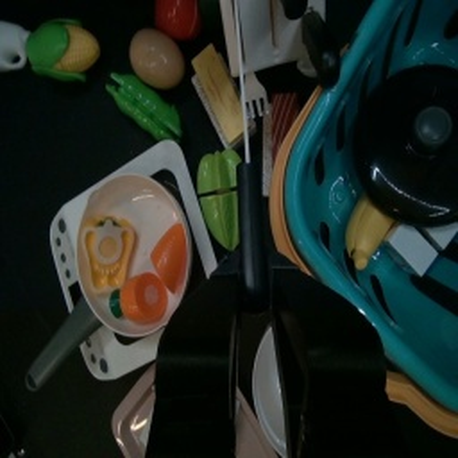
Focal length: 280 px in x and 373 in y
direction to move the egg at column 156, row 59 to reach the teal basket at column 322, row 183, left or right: right
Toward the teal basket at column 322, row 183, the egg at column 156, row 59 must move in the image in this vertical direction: down.
